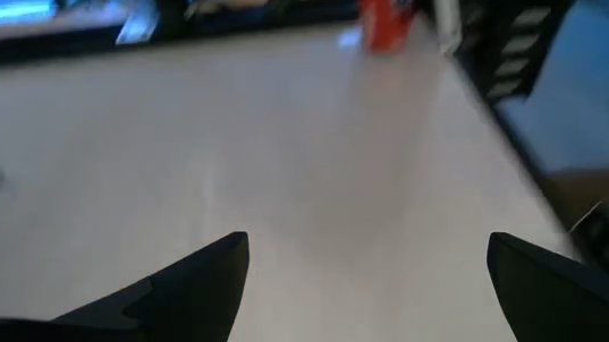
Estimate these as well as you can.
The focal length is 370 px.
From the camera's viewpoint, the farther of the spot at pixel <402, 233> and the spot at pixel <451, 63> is the spot at pixel <451, 63>.
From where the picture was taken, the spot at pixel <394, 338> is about 0.248 meters away.
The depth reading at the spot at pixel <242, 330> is 0.264 meters.
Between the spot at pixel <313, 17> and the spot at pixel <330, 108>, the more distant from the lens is the spot at pixel <313, 17>.
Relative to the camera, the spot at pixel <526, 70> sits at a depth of 0.627 meters.
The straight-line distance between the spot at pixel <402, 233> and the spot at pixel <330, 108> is 0.180 meters.
